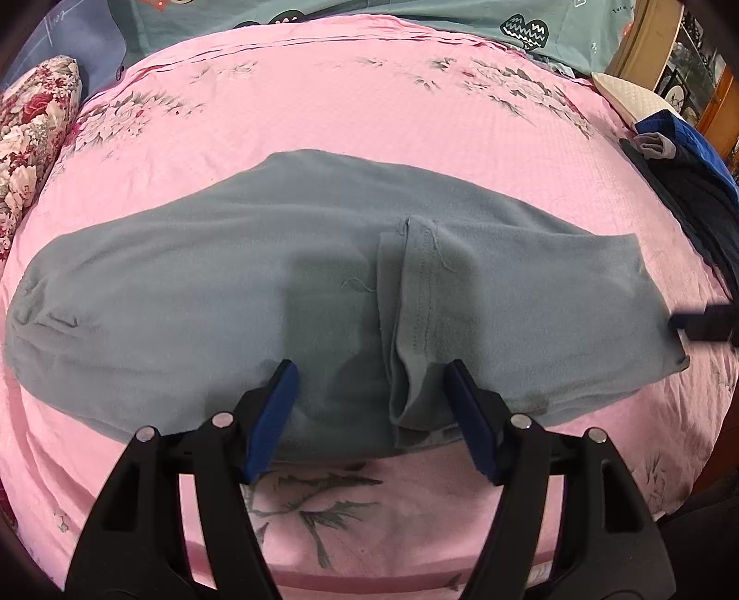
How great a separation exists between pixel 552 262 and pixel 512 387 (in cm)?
8.1

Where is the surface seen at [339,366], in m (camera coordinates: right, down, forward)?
(-0.013, 0.032, 0.121)

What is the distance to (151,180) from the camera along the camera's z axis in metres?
0.17

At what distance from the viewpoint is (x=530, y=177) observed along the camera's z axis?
0.670 ft

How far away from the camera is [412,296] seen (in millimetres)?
126

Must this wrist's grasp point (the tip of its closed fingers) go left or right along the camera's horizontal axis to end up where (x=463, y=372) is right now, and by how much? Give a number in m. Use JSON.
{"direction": "right", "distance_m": 0.036}

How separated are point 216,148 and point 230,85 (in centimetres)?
14.4

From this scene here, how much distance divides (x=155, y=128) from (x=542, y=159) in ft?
1.36

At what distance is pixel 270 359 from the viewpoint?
120 mm

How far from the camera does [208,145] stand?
0.19 m

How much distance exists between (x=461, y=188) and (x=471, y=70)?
1.033 feet

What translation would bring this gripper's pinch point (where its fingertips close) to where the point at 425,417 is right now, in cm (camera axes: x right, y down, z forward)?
(2.3, 1.6, -2.3)

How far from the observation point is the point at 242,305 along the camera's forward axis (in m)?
0.13

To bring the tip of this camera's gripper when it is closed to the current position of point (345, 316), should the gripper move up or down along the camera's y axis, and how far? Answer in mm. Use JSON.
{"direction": "up", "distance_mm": 24}

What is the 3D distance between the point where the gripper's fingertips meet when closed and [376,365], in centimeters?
1.0

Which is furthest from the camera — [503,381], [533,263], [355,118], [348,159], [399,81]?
[399,81]

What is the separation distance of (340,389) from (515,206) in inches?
5.88

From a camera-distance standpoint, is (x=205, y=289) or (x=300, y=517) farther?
(x=205, y=289)

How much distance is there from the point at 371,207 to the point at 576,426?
0.568 feet

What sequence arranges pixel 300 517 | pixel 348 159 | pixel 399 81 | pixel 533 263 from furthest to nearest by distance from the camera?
pixel 399 81 → pixel 348 159 → pixel 533 263 → pixel 300 517

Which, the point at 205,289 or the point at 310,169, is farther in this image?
the point at 310,169

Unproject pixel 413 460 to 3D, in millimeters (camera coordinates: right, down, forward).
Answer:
(19, 74, 108)

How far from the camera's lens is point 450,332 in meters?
0.12

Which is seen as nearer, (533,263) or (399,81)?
(533,263)

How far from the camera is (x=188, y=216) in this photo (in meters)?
0.14

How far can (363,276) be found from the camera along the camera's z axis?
0.456 ft

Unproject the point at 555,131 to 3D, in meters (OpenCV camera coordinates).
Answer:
(0.239, -0.208, 0.261)
